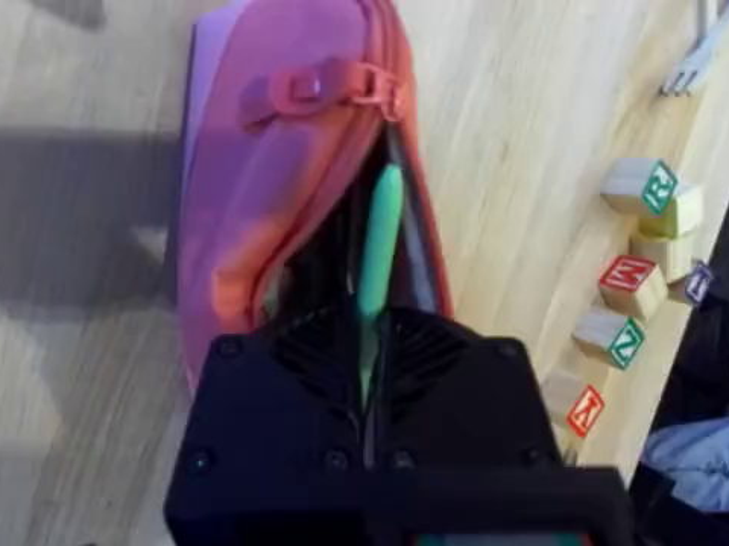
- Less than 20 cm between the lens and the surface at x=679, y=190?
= No
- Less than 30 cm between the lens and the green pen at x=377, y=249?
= Yes
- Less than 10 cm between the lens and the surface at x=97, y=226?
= No
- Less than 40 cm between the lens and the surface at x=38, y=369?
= Yes
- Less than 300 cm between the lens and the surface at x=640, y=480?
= Yes
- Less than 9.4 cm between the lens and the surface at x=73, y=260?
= No
